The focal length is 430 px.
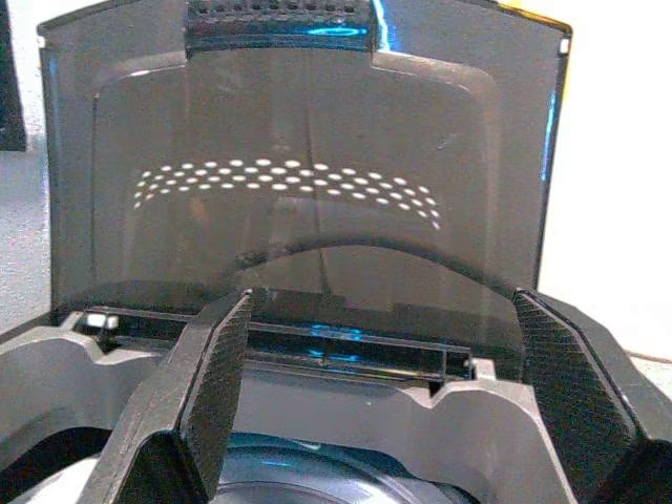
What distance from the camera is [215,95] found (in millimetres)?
353

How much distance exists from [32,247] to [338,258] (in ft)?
1.496

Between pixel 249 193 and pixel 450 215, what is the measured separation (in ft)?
0.566

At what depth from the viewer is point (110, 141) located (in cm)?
37.7

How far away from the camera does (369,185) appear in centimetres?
35.0

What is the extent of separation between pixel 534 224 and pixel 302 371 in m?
0.220

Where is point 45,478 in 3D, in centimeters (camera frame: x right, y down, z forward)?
(-26.3, 20.7, 38.6)

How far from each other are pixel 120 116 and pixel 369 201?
0.230m

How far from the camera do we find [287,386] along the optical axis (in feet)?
1.186

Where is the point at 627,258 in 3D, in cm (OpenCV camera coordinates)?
(32.5, 1.0, 47.2)

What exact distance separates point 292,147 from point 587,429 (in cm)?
31.2

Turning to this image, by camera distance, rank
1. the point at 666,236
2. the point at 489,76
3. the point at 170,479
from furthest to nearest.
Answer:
1. the point at 666,236
2. the point at 489,76
3. the point at 170,479

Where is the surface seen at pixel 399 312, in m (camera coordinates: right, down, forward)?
(0.055, 0.055, 0.369)

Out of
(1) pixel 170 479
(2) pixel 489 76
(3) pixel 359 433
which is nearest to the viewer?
(1) pixel 170 479

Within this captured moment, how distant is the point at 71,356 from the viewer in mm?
375

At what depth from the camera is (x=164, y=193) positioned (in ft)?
1.260

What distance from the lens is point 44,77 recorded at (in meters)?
0.377

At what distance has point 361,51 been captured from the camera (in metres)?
0.324

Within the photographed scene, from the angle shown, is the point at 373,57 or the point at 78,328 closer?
the point at 373,57

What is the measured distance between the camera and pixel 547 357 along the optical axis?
0.096 m

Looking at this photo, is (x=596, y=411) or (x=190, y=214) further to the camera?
(x=190, y=214)

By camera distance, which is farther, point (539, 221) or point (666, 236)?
point (666, 236)

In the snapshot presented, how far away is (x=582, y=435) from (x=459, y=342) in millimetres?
288
